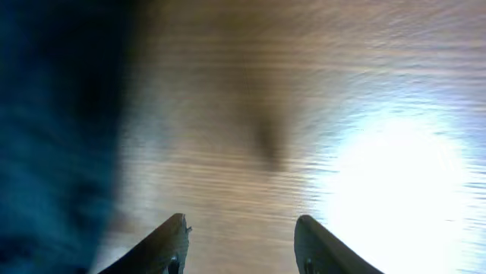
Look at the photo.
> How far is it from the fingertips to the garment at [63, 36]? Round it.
4 inches.
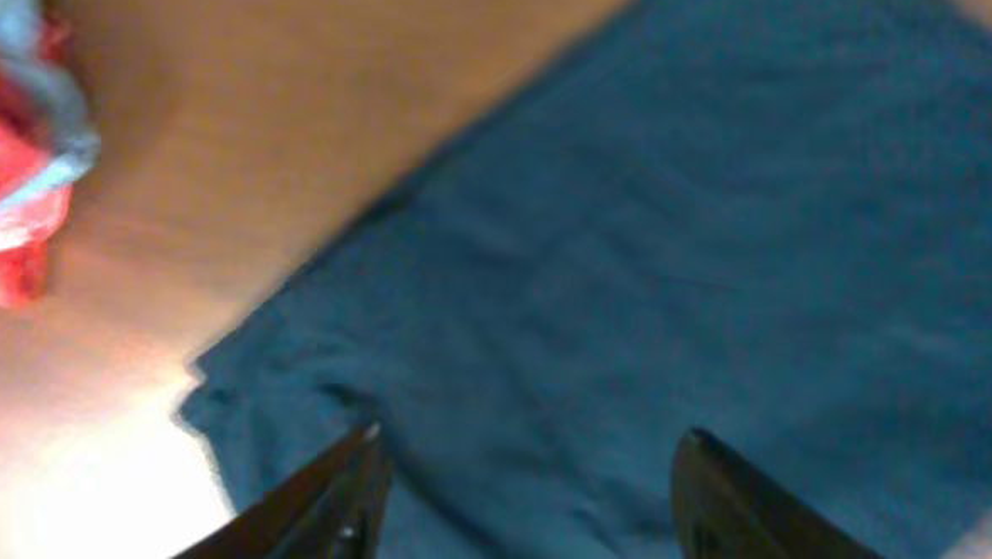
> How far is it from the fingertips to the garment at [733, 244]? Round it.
9 inches.
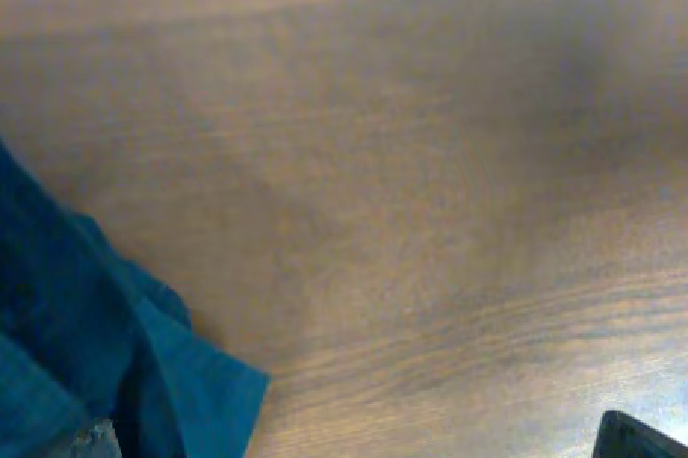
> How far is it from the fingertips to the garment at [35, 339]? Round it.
6 inches.
